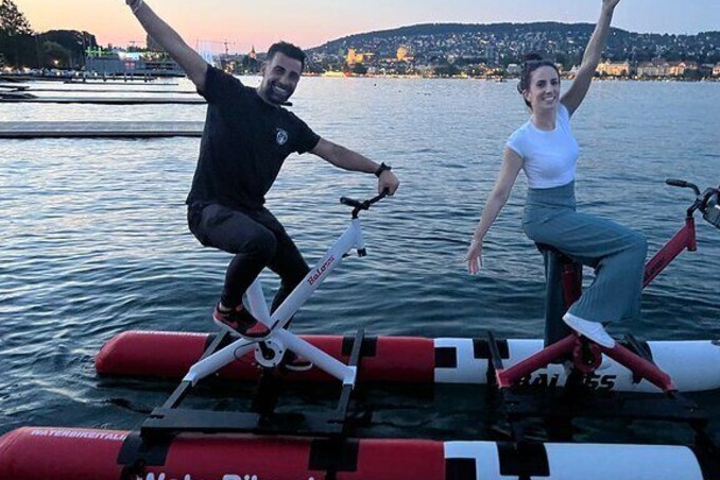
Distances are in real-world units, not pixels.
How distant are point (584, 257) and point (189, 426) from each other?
316 centimetres

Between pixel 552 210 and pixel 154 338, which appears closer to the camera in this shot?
pixel 552 210

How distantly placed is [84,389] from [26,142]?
2437 centimetres

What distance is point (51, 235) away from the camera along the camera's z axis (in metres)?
12.7

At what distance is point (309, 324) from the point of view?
27.5 ft

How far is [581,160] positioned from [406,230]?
51.7ft

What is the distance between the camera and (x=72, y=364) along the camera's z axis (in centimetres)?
697

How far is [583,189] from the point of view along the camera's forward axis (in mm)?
19989

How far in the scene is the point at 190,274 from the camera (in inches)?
402

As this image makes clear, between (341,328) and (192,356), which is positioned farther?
(341,328)

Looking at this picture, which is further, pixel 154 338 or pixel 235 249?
pixel 154 338

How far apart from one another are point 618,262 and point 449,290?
5271 mm

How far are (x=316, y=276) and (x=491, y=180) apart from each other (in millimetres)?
17599

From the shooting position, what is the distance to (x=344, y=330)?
8144 mm

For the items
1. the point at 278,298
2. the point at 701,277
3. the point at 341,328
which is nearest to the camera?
the point at 278,298

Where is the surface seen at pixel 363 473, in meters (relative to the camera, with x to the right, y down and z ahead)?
(0.03, 1.65, 4.46)

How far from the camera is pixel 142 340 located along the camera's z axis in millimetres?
6595

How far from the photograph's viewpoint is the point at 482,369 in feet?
20.4

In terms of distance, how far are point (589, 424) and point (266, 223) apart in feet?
11.6

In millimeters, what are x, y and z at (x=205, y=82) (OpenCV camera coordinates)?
(-1140, -1167, 4746)

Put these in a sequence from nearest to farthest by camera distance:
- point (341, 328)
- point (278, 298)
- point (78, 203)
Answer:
1. point (278, 298)
2. point (341, 328)
3. point (78, 203)

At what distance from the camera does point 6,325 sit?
7.97 metres

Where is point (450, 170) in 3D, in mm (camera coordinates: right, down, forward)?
(3450, -2637, 23864)
